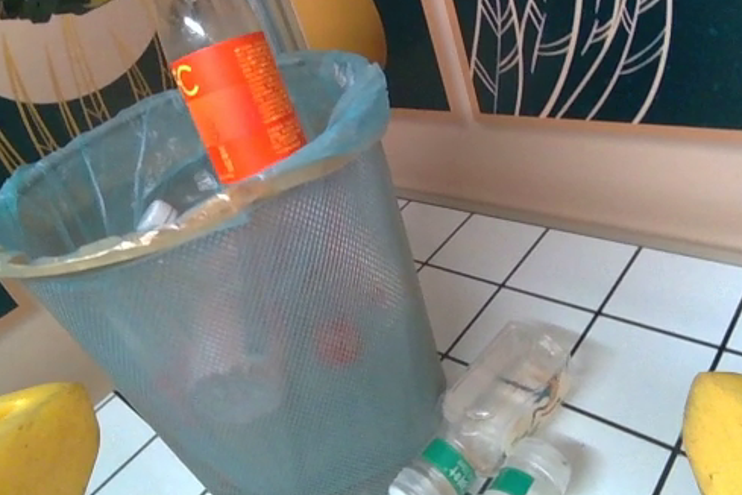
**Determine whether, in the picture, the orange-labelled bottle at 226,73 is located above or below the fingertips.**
above

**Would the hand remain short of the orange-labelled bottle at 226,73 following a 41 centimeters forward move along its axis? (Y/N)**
N

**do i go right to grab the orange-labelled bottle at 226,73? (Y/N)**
N

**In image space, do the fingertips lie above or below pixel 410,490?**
above

